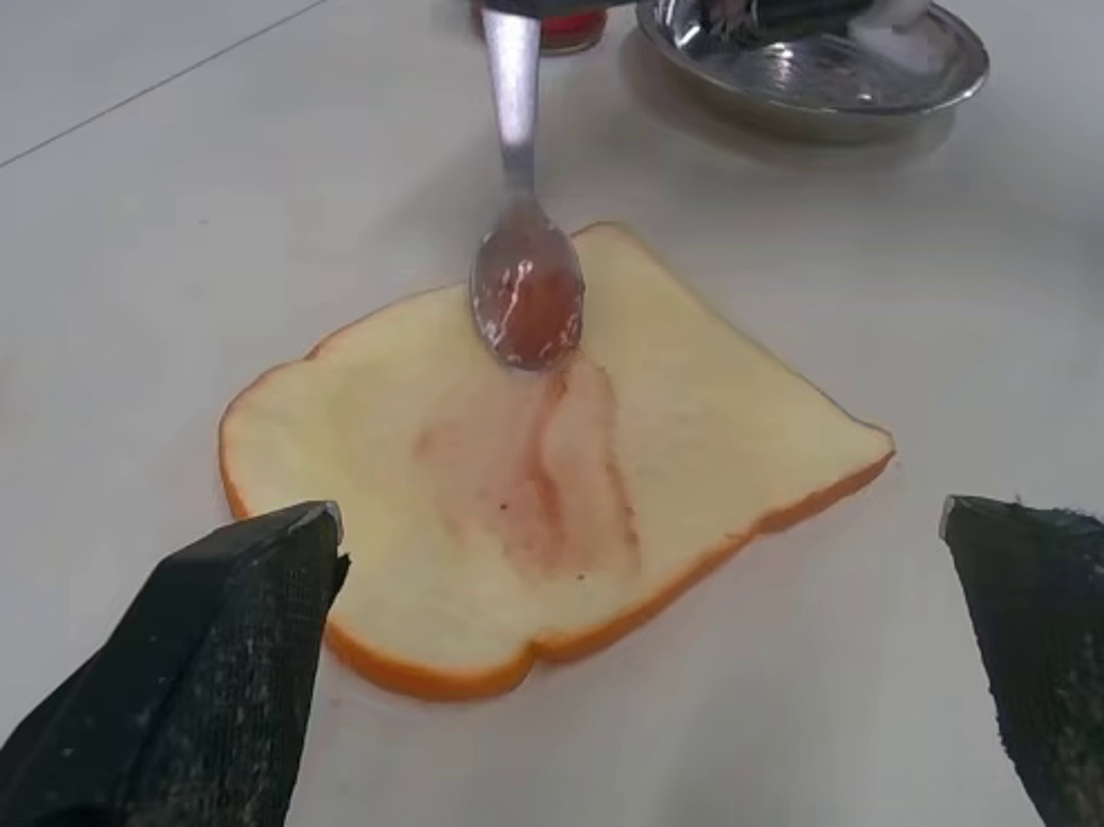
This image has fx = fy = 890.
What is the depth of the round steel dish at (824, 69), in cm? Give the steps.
True size ≈ 12.0 cm
Edge pixels: (668, 61), (985, 79)
Size in pixels = sqrt((985 - 668)^2 + (79 - 61)^2) = 318 px
Distance from the camera = focal length * true size / size in pixels = 890 * 12.0 / 318 = 33.6 cm
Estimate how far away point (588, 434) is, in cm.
20.7
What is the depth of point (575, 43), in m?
0.355
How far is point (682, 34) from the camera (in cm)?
34.6
